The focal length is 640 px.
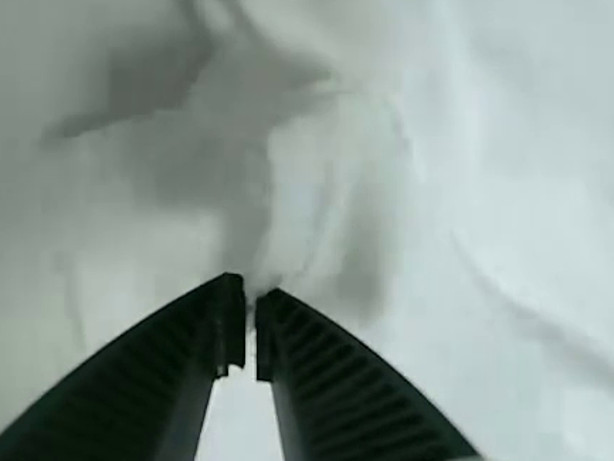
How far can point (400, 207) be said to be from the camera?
146 millimetres

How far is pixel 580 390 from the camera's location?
0.17m

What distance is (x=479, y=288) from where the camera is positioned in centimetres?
15.6

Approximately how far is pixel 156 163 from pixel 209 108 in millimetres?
17

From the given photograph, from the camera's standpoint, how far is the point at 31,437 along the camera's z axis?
0.279 ft

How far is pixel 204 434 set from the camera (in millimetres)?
159

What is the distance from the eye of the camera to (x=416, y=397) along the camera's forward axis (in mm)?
97

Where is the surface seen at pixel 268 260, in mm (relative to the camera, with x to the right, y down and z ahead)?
(-9, 7, 144)

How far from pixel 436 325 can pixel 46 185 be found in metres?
0.10

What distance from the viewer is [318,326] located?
11.6cm

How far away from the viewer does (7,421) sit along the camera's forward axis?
0.15 meters

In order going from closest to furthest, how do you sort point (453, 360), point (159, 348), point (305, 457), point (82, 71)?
point (305, 457), point (159, 348), point (82, 71), point (453, 360)

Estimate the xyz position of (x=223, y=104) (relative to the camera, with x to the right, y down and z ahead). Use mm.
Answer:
(-18, -27, 134)

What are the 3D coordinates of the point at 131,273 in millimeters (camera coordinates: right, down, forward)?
(-40, 10, 144)

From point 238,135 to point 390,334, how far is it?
0.06 m

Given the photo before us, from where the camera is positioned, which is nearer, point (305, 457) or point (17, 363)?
point (305, 457)

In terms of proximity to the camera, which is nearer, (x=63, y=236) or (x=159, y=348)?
(x=159, y=348)

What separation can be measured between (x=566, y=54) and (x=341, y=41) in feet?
0.17

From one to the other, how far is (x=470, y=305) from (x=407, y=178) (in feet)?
0.12

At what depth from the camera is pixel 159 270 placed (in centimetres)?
14.4

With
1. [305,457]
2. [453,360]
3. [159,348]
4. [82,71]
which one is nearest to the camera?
[305,457]

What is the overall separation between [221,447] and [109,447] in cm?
8.0
